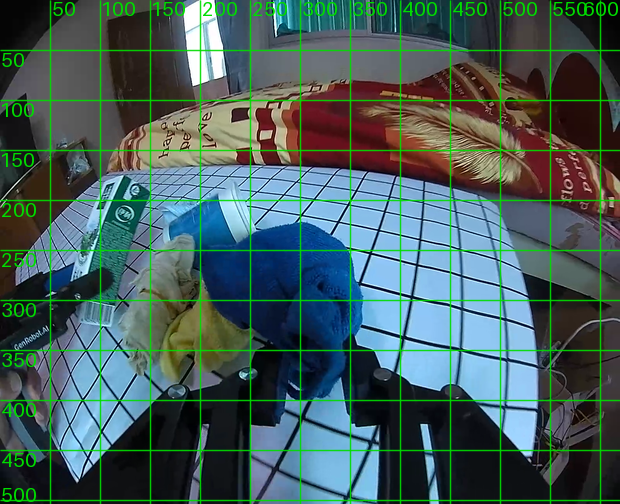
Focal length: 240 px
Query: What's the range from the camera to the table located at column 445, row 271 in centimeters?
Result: 19.6
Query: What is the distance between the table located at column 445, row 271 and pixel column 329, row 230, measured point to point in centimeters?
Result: 12.5
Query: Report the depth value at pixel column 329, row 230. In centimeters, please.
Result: 24.9
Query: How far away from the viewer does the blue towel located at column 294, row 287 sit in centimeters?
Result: 9.3
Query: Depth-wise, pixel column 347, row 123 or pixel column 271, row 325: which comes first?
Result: pixel column 271, row 325
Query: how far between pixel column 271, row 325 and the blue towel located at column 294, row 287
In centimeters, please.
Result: 1.8
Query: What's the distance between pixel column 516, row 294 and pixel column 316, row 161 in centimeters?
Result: 35.1
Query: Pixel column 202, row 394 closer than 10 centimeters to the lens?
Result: Yes
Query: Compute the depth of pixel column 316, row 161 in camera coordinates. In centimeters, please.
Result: 37.8
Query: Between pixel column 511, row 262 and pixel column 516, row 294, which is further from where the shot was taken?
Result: pixel column 511, row 262
